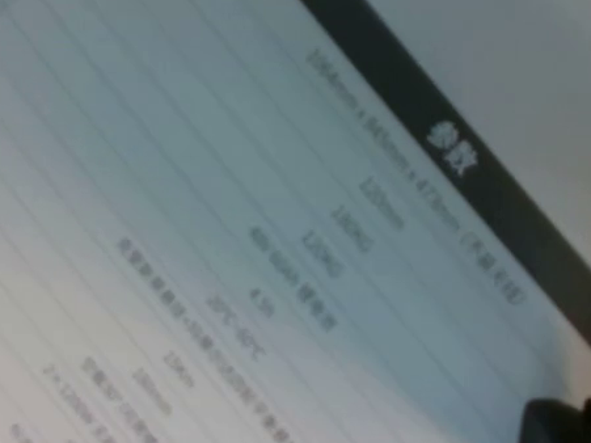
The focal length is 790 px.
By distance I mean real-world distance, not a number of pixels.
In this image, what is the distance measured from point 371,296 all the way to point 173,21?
0.058 metres

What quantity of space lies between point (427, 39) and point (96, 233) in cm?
6.6

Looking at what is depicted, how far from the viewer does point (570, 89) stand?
125 millimetres

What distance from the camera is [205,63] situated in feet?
0.446

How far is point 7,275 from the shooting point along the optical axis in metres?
0.147

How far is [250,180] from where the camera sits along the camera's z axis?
0.135 m

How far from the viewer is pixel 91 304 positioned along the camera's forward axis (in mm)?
143

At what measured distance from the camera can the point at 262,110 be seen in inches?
5.26

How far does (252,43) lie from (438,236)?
4.4cm

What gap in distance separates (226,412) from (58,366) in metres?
0.033

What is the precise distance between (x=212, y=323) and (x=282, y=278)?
0.59 inches

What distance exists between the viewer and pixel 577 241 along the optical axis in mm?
126

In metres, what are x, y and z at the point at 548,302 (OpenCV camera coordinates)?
(0.040, 0.013, 0.128)

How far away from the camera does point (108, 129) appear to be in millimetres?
141

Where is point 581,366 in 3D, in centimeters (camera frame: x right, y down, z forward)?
(4.5, 2.3, 12.7)

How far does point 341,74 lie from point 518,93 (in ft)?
0.091

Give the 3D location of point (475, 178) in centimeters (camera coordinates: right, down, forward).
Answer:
(2.8, -0.7, 12.8)

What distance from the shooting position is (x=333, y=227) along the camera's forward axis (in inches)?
5.23
